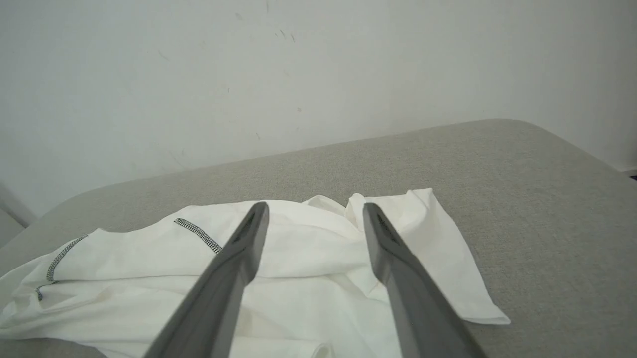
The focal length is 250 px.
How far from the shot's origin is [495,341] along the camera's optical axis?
0.16 m

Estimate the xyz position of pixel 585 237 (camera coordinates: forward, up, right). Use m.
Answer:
(0.212, -0.054, 0.245)

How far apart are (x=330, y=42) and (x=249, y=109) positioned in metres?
0.24

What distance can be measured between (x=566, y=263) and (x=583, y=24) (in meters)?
0.57

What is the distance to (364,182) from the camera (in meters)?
0.34

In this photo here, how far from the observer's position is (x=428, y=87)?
55.1 centimetres

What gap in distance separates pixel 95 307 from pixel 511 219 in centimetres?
41.9

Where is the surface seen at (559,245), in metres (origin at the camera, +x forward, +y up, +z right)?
(0.210, -0.060, 0.216)

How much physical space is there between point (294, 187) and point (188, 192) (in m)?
0.20

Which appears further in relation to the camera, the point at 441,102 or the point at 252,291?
the point at 441,102

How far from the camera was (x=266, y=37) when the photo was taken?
50.7cm

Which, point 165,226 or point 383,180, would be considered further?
point 383,180

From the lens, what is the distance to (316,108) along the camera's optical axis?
59.2 cm

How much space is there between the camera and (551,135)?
388 mm

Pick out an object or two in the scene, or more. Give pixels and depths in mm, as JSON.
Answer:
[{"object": "garment", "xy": [309, 258], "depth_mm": 214}, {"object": "bare table", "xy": [523, 199], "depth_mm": 264}]

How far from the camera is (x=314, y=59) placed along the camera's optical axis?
1.735 feet

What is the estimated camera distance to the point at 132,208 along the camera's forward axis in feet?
1.36

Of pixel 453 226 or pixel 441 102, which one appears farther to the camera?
pixel 441 102
